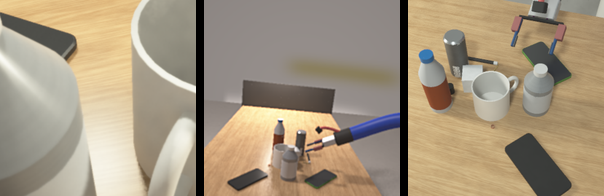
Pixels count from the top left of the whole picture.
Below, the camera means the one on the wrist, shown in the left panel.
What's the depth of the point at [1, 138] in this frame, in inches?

approximately 4.7 in

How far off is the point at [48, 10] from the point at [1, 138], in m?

approximately 0.245 m

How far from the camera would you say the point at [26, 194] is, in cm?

approximately 13.3 cm

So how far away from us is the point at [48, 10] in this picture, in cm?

approximately 34.9 cm

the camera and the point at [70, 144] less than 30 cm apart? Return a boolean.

true

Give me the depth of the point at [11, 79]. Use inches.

approximately 4.8 in

